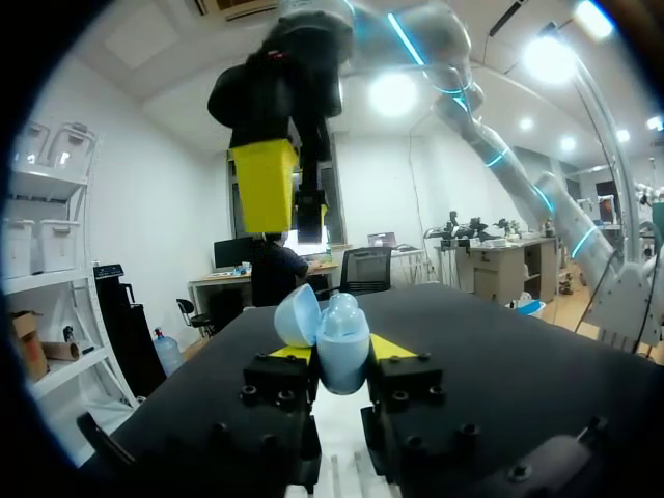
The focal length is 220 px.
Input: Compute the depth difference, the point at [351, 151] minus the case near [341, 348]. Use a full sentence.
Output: Along the depth axis, the point at [351, 151] lies beyond the case near [341, 348] by 2.69 meters.
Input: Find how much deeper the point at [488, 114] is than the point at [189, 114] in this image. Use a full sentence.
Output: From the viewpoint, the point at [488, 114] is farther than the point at [189, 114] by approximately 0.47 meters.
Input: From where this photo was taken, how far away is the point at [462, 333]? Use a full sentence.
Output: The distance between the lens and the point at [462, 333] is 0.32 meters.
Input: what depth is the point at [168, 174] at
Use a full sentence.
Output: From where the picture was taken, the point at [168, 174] is about 1.70 meters away.
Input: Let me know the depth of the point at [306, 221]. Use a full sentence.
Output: Looking through the camera, the point at [306, 221] is about 0.18 meters away.
